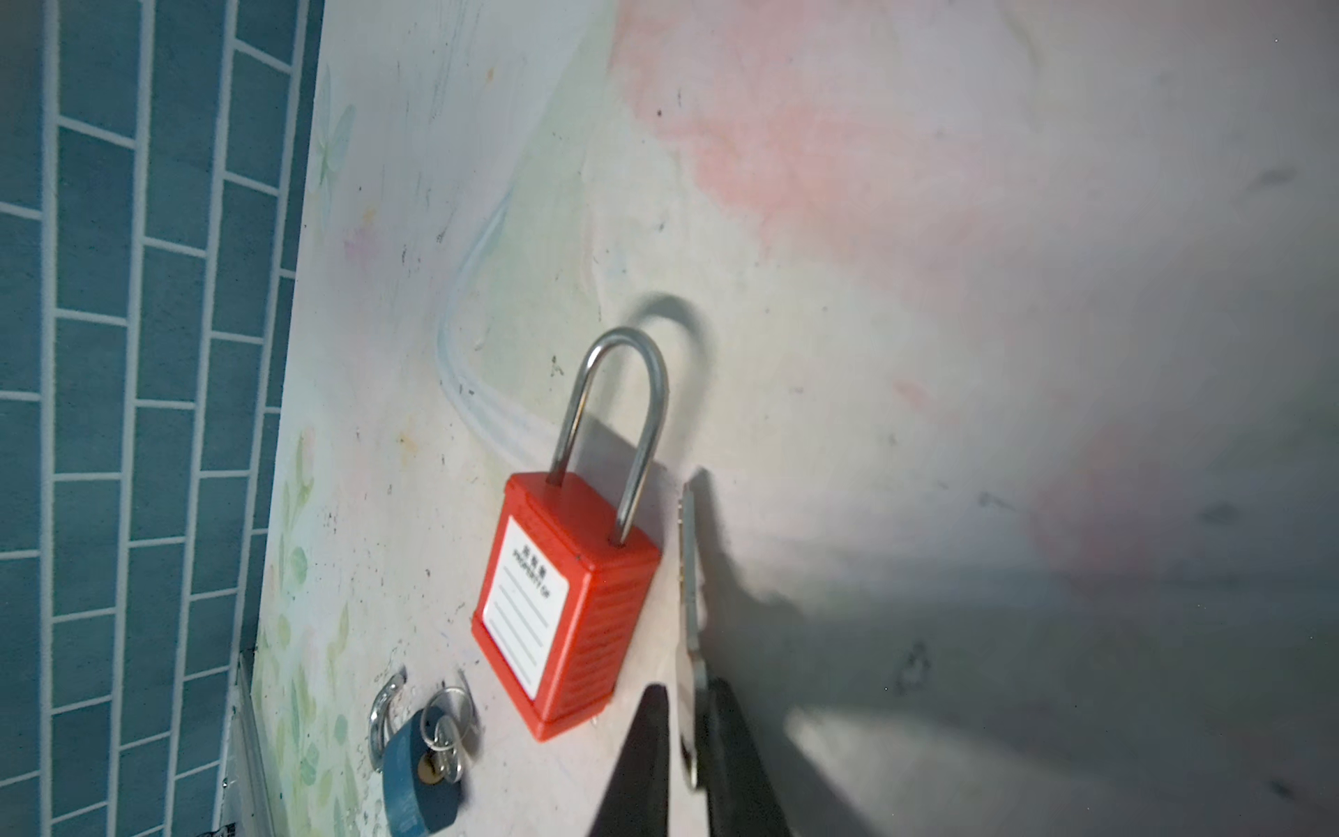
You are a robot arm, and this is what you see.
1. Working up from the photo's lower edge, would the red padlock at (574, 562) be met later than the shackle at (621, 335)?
no
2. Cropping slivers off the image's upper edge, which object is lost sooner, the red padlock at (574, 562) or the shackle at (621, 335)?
the shackle
